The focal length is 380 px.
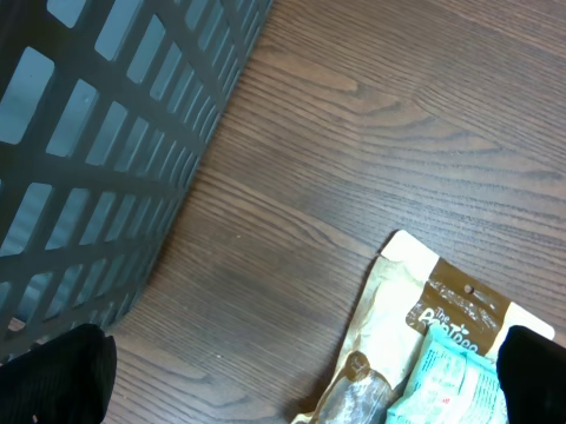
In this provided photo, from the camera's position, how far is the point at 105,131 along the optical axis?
0.161 meters

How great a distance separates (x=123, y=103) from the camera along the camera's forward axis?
0.163 metres

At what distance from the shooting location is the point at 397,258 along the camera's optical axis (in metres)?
0.315

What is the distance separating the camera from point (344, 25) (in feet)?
1.094

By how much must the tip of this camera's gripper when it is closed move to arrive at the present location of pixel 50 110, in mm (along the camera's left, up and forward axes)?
(76, 66, 28)

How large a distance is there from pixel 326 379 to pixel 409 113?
239mm

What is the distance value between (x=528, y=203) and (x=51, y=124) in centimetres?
34.0

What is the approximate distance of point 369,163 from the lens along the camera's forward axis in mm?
327

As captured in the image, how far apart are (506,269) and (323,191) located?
6.55 inches

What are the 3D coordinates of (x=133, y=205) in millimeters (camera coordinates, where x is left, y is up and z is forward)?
(87, 4, 227)

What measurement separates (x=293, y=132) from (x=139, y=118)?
0.170m

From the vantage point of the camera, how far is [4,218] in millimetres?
127

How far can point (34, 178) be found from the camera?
0.431 ft

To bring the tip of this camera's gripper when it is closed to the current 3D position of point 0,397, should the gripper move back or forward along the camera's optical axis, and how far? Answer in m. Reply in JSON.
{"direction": "back", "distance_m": 0.032}

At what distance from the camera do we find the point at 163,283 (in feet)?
1.110

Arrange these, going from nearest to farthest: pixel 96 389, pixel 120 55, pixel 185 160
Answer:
pixel 96 389 → pixel 120 55 → pixel 185 160

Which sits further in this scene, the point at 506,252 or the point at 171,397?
the point at 171,397

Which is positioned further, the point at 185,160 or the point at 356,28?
the point at 356,28

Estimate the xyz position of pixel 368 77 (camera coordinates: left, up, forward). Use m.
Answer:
(-0.074, 0.117, 0.330)

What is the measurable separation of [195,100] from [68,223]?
11.5 cm

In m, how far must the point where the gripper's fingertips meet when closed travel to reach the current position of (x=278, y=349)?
0.247

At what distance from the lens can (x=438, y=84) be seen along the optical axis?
0.324 m

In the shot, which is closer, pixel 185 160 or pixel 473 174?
pixel 185 160

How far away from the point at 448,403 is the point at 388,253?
0.118 meters

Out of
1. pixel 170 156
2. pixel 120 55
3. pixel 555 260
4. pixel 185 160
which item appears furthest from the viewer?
pixel 555 260

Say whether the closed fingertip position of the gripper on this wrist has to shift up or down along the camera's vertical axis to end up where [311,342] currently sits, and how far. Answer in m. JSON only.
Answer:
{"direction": "down", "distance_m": 0.077}

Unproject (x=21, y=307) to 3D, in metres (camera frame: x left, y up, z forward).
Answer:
(0.110, -0.041, 0.163)
